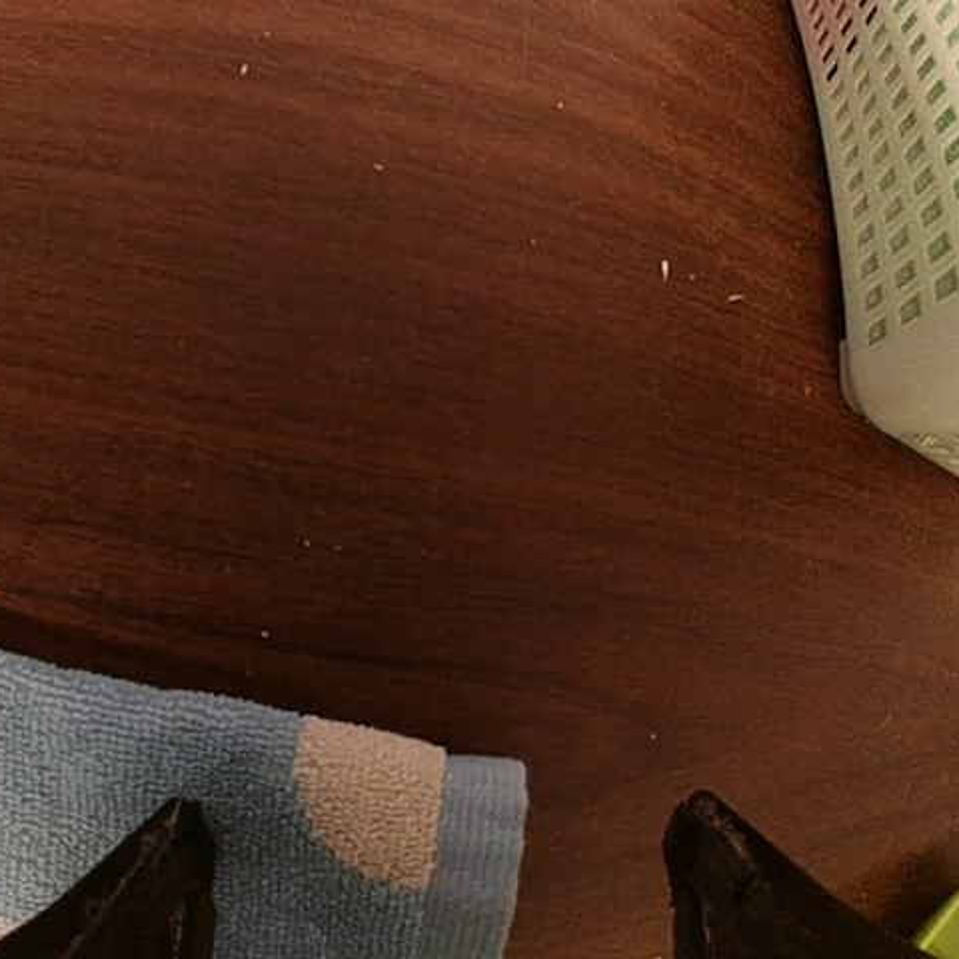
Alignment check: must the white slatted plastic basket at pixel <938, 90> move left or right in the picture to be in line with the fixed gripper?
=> Left
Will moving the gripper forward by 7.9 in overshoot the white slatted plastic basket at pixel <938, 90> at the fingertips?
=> Yes
